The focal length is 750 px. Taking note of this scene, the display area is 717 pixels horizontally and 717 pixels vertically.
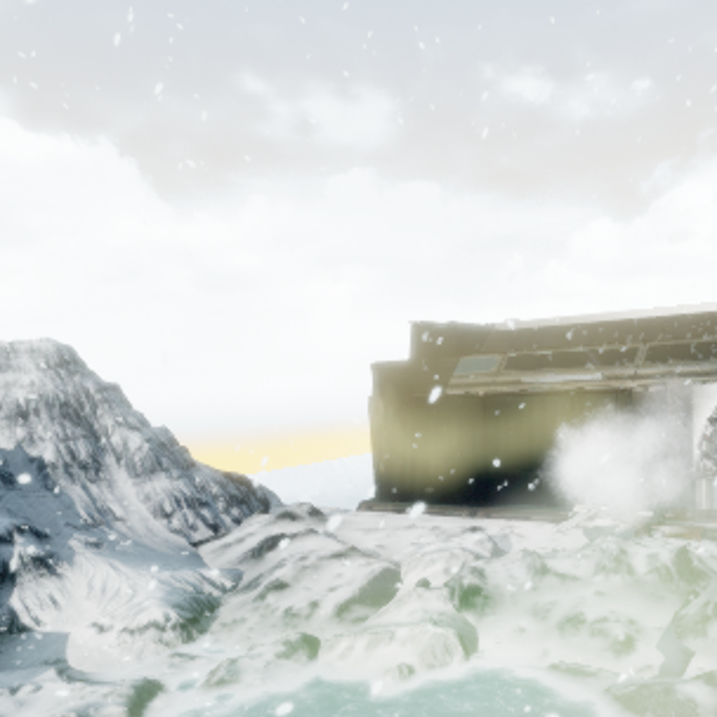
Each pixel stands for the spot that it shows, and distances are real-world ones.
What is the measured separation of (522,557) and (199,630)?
19.0 feet

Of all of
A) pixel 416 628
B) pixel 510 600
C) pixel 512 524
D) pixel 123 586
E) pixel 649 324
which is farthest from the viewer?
pixel 649 324

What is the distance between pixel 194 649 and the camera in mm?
12719

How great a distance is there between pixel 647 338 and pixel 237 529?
10.6 m

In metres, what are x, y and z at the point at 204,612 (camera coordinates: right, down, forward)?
(-2.76, 4.69, 13.76)

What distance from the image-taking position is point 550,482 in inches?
658

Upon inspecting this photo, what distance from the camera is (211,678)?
10942 millimetres

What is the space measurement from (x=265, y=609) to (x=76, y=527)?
523cm

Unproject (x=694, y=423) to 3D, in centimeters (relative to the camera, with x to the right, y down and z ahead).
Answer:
(671, 130, 1421)

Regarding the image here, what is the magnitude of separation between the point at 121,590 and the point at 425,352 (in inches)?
426

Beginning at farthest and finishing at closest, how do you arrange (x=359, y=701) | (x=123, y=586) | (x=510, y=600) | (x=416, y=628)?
(x=123, y=586)
(x=510, y=600)
(x=416, y=628)
(x=359, y=701)

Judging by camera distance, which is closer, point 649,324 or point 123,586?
point 123,586

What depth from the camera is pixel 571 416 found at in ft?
53.7

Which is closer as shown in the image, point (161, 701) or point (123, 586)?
point (161, 701)

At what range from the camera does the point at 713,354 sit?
2075cm

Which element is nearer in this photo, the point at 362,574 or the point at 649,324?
the point at 362,574

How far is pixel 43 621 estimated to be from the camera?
13.5 m

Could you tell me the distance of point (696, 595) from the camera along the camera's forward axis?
1094cm

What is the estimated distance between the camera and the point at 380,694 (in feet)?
33.1

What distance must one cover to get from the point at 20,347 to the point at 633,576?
50.7 ft

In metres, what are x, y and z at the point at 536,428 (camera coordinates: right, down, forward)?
(4.14, 1.66, 16.96)

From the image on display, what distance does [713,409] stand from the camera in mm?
13833

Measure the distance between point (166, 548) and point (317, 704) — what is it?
301 inches
